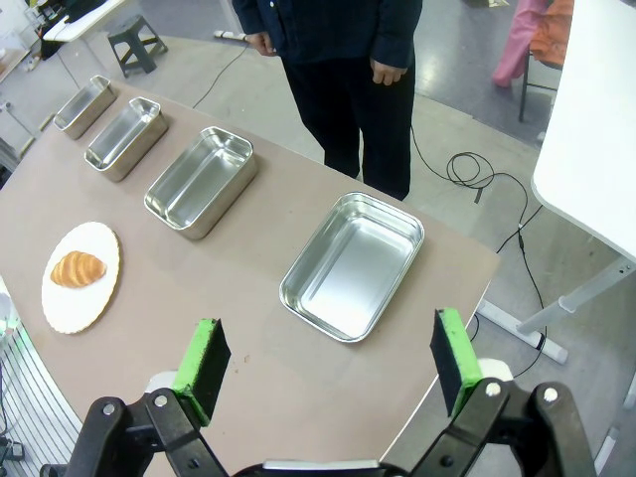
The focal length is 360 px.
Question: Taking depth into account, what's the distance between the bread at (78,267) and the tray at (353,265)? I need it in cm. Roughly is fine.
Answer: 48 centimetres

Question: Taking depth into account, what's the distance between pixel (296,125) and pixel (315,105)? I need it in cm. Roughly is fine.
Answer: 85 centimetres

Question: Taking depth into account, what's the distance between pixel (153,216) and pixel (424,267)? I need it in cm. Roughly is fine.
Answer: 47 centimetres

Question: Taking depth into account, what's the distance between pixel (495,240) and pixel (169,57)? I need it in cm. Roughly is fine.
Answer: 268 centimetres

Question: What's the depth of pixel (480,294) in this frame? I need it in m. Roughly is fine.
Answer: 0.45 metres

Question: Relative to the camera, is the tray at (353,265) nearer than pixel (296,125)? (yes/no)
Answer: yes

